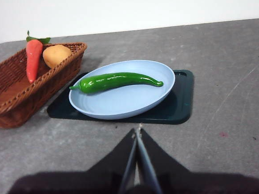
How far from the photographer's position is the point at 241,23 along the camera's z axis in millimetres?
593

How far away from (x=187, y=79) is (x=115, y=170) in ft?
1.11

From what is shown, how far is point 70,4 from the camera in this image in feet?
2.41

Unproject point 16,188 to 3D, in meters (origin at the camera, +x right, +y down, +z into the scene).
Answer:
(-0.030, 0.024, 0.054)

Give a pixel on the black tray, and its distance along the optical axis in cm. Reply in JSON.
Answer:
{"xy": [180, 104], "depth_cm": 33.0}

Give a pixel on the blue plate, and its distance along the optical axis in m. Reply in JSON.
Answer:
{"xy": [125, 105], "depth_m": 0.356}

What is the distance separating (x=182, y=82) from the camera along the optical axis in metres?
0.39

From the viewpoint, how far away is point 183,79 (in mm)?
395

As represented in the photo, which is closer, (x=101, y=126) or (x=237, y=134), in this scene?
(x=237, y=134)

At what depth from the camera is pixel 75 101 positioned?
0.37m

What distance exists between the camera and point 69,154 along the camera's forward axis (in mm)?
294

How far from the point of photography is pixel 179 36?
60.1 centimetres

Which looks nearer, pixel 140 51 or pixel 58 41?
pixel 140 51

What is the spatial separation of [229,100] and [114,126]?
19.1cm

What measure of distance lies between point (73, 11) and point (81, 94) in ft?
1.59

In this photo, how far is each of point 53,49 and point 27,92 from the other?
0.584 feet

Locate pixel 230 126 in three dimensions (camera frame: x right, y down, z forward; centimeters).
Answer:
(14.1, 4.1, 27.7)

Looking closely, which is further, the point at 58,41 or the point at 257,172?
the point at 58,41

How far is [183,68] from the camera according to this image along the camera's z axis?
17.10 inches
